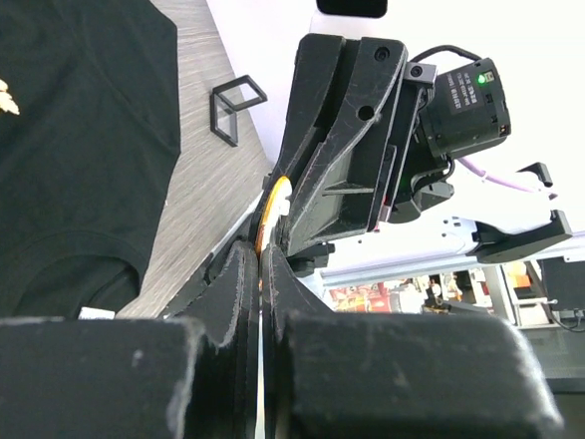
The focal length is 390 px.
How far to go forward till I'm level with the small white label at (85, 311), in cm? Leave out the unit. 6.3
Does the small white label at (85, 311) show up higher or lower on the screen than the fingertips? lower
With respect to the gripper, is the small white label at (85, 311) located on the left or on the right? left
